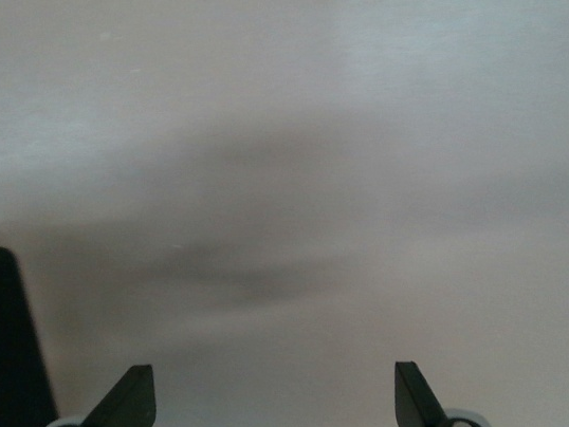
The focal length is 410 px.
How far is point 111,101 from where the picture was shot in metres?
0.30

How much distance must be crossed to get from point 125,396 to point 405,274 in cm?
22.8

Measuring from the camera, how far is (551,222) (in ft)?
0.92

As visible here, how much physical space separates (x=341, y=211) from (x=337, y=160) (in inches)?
1.50

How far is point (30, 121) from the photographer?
0.31m

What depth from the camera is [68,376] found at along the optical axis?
0.37 metres

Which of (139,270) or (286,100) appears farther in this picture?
(139,270)

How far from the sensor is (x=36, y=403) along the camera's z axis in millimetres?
357

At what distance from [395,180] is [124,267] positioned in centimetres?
22.3

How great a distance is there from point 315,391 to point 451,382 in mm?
112

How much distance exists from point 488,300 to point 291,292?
0.494 ft

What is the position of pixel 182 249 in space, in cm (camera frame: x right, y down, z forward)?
(-7.9, 2.9, 32.3)

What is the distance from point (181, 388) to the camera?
1.185 ft

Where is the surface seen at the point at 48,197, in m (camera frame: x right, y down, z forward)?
(-0.184, -0.013, 0.325)

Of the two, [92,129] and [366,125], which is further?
[92,129]

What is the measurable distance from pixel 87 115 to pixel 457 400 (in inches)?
14.42

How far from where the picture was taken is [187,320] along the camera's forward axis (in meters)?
0.34

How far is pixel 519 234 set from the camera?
0.28 meters

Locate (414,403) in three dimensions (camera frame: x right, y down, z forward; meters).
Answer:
(0.039, 0.057, 0.119)

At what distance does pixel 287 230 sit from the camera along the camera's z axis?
0.31 metres

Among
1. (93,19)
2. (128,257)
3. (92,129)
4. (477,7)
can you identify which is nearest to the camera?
(477,7)

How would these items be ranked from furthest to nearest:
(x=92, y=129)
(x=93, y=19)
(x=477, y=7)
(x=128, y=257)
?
1. (x=128, y=257)
2. (x=92, y=129)
3. (x=93, y=19)
4. (x=477, y=7)

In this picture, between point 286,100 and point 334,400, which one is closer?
point 286,100
